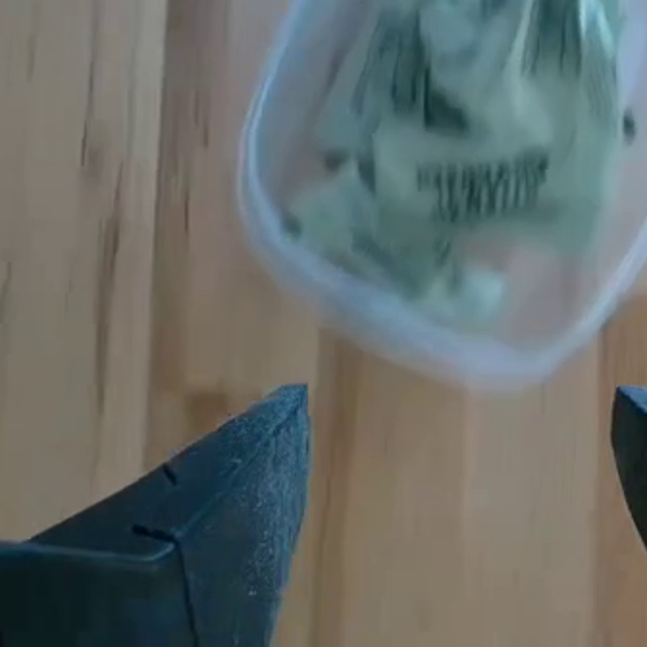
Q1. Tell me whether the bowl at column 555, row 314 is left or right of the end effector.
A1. right

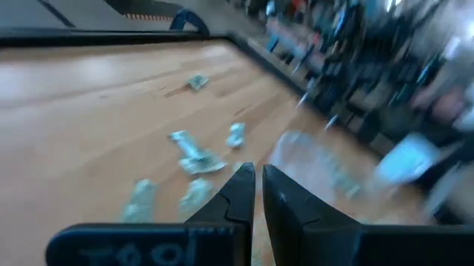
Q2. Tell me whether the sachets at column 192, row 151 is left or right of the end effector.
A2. left

